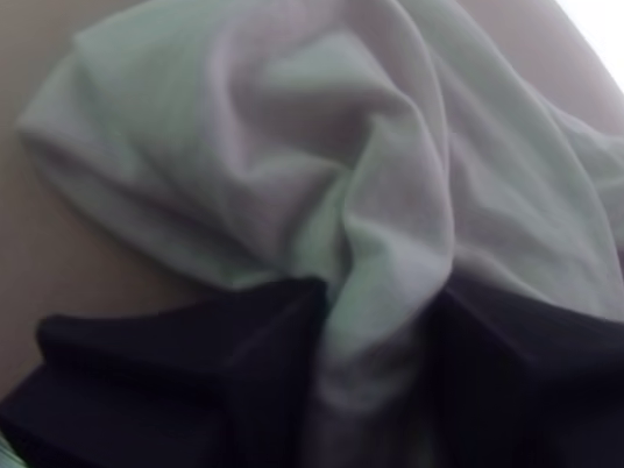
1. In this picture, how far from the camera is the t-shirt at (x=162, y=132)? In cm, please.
~8.1 centimetres.
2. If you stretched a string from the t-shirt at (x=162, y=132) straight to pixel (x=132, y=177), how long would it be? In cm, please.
~1.2 centimetres.
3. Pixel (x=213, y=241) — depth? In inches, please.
~3.5 inches.
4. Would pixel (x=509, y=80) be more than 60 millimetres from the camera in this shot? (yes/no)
Yes.
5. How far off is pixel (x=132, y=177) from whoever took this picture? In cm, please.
~8.3 centimetres.
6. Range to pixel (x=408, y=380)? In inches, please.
~3.4 inches.
